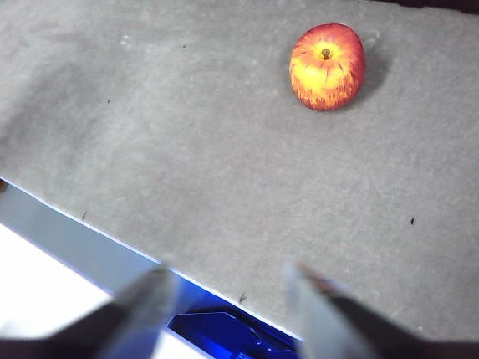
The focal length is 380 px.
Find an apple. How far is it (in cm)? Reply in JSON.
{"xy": [326, 66], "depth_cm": 32.9}
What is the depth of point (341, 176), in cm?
35.4
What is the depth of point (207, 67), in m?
0.46
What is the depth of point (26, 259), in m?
0.45
